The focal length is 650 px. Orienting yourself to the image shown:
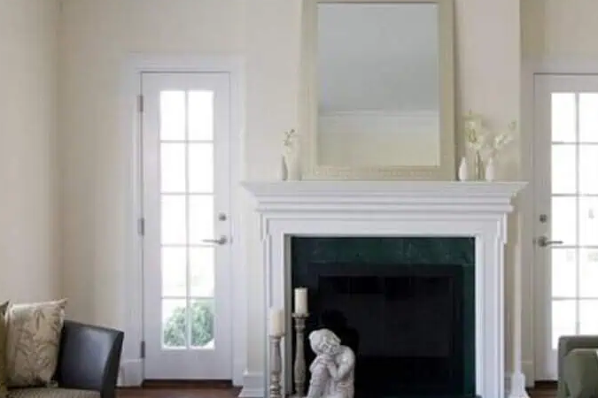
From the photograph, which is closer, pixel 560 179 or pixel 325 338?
pixel 325 338

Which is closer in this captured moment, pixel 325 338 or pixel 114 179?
pixel 325 338

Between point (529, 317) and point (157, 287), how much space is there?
2.58 metres

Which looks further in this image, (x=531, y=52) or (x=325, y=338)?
(x=531, y=52)

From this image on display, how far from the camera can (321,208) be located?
13.3 ft

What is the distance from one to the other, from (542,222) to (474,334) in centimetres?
96

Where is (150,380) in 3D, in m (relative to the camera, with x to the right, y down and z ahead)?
(-1.03, 1.27, 4.55)

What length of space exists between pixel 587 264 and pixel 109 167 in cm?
337

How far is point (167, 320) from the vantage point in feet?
15.0

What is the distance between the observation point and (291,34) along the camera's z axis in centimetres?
419

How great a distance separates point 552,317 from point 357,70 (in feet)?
7.11

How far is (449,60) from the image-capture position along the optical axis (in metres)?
4.10

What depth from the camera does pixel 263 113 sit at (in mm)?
4193

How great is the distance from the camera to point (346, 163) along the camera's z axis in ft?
13.5

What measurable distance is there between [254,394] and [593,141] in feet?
9.39

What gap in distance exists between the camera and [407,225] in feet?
13.1

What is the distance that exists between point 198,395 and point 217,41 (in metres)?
2.38

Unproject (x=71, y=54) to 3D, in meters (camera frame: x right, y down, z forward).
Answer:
(-1.55, -0.99, 4.58)

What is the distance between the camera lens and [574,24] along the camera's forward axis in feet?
14.4

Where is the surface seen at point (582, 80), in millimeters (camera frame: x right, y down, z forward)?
(1957, -823, 4410)

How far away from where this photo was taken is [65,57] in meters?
4.58
